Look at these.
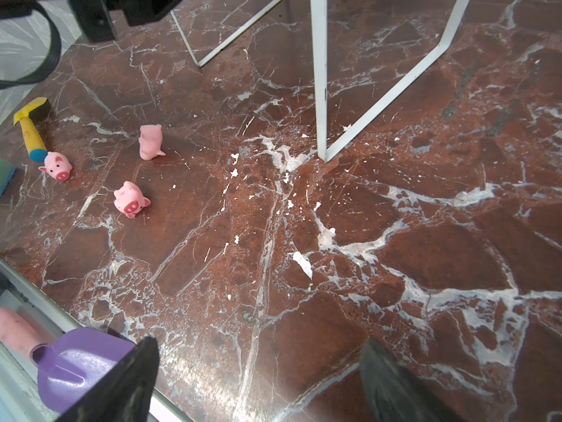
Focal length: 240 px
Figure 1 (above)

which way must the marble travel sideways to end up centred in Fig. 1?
Left.
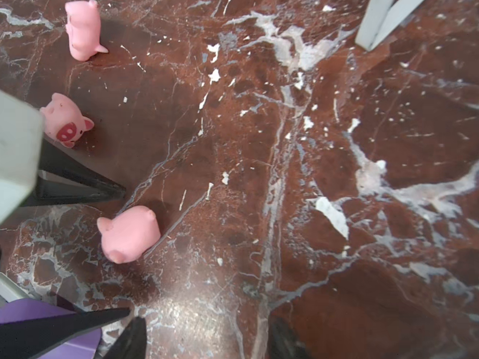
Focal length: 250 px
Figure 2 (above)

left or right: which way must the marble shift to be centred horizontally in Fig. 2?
Left.
